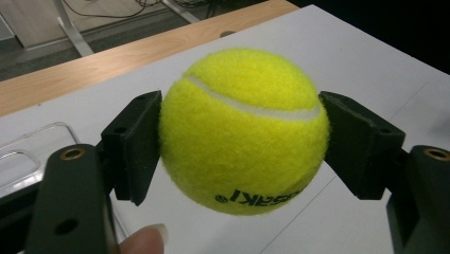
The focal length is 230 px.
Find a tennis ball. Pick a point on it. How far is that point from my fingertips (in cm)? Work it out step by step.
Where the fingertips would meet: at (235, 117), depth ≈ 10.8 cm
Tennis ball: at (244, 120), depth ≈ 7.7 cm
Forward = object depth - fingertip depth = 7.7 - 10.8 = -3.1 cm
Right of the fingertips ≈ 0.2 cm
Down from the fingertips ≈ 0.2 cm
Straight-line distance = sqrt(forward^2 + right^2 + down^2) = sqrt((-3.1)^2 + 0.2^2 + 0.2^2) = 3.1 cm
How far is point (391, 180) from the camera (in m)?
0.078
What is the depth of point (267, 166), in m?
0.078
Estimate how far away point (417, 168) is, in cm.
6.6
